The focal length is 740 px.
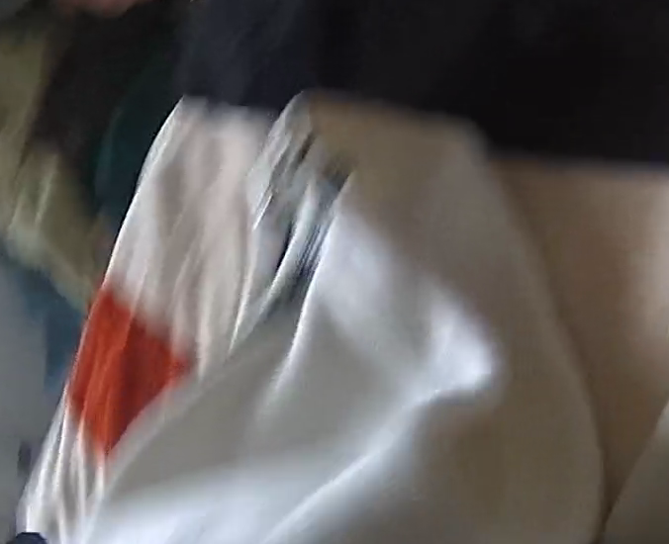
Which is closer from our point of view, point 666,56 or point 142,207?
point 666,56

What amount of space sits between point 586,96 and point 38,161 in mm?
1078

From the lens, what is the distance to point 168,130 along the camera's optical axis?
46.5cm

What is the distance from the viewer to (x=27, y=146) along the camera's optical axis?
112.5cm

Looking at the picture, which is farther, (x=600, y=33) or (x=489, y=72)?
(x=489, y=72)

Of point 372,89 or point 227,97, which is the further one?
point 227,97

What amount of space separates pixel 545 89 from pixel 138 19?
1003 millimetres

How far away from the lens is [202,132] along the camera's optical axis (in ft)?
1.36

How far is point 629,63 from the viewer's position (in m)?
0.18

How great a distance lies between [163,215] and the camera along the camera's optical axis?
0.43 meters

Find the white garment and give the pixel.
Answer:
(321, 468)

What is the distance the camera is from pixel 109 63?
1082mm

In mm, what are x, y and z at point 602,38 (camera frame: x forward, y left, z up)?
(189, -75, 66)

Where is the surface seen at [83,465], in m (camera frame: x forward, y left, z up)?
(0.426, 0.154, -0.118)

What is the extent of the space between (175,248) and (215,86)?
0.322ft

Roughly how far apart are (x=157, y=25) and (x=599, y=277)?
1.04 m

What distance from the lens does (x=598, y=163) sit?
0.580 ft

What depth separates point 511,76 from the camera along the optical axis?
0.722 ft
